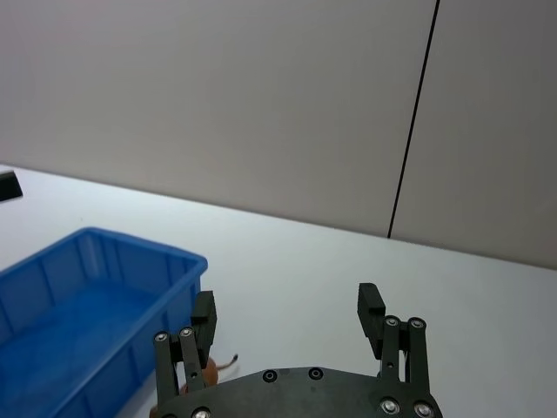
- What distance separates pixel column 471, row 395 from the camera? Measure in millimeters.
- 318 mm
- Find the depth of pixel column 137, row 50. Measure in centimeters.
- 58.1 cm
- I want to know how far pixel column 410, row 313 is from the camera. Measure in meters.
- 0.413 m
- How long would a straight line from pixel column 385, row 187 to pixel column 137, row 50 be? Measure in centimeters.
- 47.5 cm
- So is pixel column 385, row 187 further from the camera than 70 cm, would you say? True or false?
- false
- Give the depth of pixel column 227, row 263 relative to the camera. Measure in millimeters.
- 490 mm
